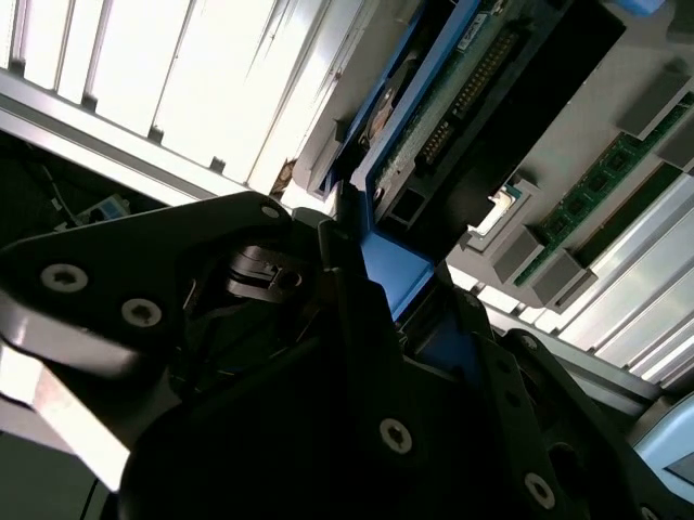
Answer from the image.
Q1. From the camera, how far is the spot at pixel <375, 249>? Answer in a sentence.
A1. The distance between the lens and the spot at pixel <375, 249> is 12.3 cm.

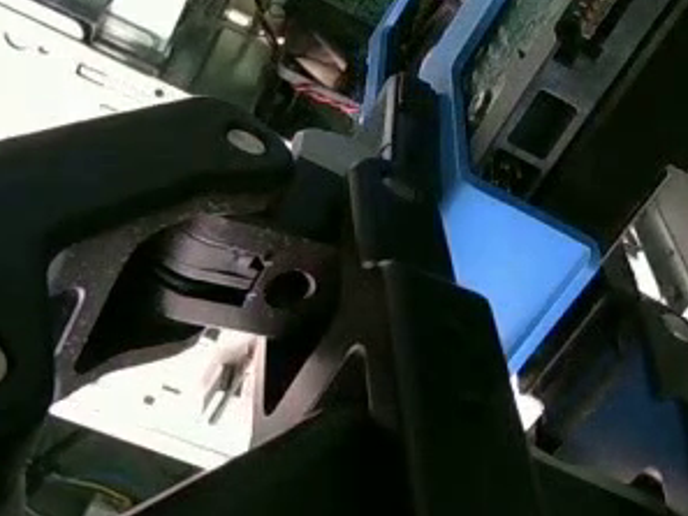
Q2. From the camera, how far is the spot at pixel <348, 267>? Answer in a sentence.
A2. The distance between the lens and the spot at pixel <348, 267> is 10.7 cm.

